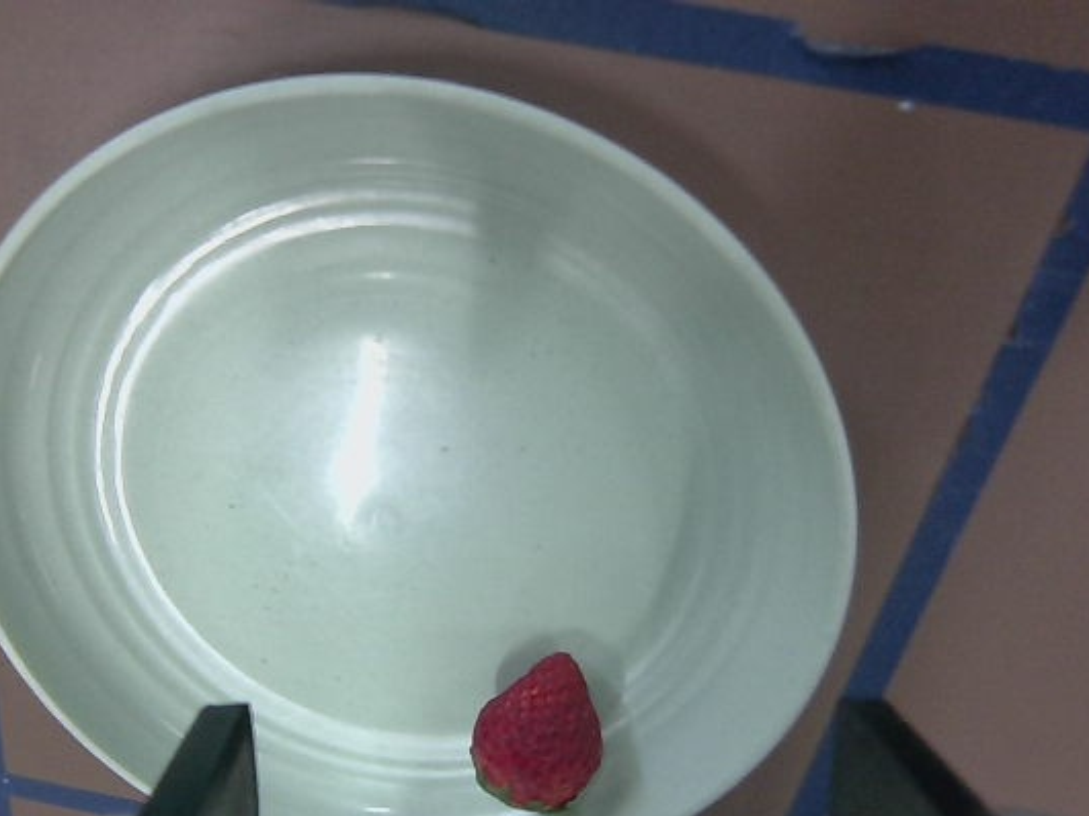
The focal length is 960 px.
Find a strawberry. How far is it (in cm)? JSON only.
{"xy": [534, 749], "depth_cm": 22.4}
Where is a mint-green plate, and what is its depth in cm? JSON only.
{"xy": [366, 394], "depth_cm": 21.0}
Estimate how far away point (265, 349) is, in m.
0.21
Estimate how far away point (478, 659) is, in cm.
24.0
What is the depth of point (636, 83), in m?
0.18
